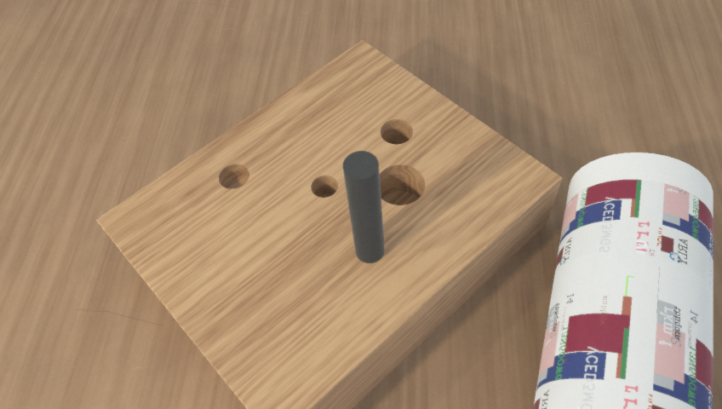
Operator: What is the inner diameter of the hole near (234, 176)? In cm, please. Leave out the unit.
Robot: 1.5
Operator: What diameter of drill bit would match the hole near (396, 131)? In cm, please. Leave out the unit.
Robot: 1.6
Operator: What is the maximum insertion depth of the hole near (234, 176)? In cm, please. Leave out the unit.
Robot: 0.8
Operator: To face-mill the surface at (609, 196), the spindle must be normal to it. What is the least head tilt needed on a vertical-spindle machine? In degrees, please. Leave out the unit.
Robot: 34
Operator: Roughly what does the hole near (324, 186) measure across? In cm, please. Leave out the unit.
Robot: 1.3
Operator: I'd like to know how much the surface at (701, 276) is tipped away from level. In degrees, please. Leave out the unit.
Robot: 41
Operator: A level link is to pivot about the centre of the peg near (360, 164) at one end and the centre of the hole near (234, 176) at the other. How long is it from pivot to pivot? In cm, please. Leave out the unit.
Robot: 7.9
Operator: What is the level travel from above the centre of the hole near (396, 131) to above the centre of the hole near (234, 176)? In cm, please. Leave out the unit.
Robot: 8.3
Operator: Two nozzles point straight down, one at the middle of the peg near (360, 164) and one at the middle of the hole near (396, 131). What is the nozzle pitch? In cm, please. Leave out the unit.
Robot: 6.9
